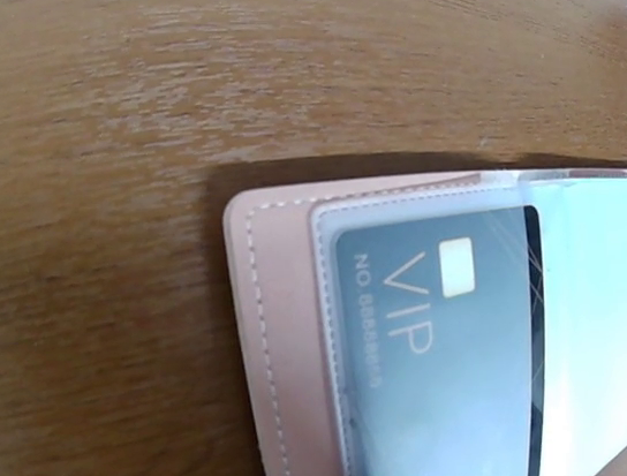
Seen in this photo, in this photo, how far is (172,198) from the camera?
7.8 centimetres

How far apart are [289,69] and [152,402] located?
0.211ft

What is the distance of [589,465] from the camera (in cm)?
12.5

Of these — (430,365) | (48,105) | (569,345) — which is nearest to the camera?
(48,105)

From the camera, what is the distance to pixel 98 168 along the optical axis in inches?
2.86

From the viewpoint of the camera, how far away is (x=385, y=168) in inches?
3.78

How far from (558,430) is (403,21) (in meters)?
0.112

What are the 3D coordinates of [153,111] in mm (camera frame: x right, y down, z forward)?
(-27, -22, 77)

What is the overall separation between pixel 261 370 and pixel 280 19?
0.065m

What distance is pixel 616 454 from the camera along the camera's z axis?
0.137m

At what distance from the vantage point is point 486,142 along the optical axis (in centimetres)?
10.9

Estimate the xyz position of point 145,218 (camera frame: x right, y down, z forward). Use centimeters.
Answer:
(-2.7, -0.4, 7.6)

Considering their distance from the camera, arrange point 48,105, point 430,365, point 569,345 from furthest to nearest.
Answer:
point 569,345 > point 430,365 > point 48,105

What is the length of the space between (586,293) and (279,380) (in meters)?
0.090

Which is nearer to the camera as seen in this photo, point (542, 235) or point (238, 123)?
point (238, 123)

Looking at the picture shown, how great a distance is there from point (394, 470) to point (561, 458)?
0.208ft

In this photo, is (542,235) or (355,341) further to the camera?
(542,235)

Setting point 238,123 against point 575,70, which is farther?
point 575,70

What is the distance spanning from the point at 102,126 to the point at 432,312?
70 mm

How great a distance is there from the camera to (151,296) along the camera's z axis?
7.6 cm

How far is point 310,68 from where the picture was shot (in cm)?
8.9

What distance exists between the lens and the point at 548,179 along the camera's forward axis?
11.3 centimetres

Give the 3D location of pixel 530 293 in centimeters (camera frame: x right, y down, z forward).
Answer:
(5.1, 1.2, 10.6)
